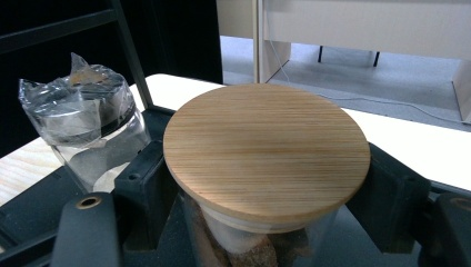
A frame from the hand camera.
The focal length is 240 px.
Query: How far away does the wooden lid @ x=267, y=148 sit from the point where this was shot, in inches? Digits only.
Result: 2.5
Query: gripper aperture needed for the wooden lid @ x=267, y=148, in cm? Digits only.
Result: 5.4
